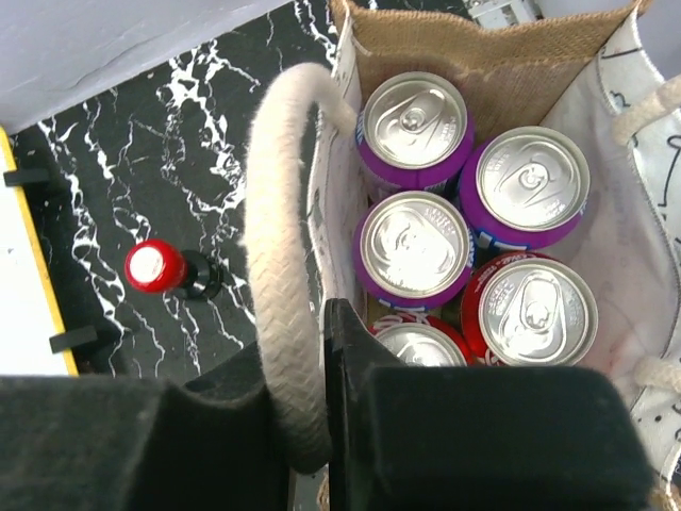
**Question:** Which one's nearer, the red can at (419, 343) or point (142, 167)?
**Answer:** red can at (419, 343)

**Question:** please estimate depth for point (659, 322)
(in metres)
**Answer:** 0.181

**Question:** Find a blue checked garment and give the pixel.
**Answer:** No blue checked garment in view.

